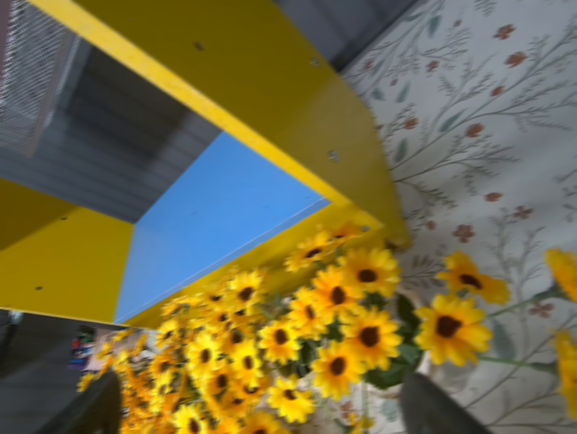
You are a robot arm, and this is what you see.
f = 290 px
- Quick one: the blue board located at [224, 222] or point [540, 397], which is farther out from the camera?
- the blue board located at [224, 222]
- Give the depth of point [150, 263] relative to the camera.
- approx. 47.1 centimeters
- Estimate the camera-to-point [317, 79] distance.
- approx. 30.5 centimeters
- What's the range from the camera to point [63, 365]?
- approx. 71.7 centimeters
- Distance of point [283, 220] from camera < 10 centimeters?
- no
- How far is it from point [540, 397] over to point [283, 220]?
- approx. 22.8 centimeters
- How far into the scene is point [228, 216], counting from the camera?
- approx. 34.0 centimeters
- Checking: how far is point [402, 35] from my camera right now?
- approx. 43.5 centimeters
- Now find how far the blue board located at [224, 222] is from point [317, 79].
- approx. 17.9 centimeters
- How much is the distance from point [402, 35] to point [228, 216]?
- approx. 35.1 centimeters
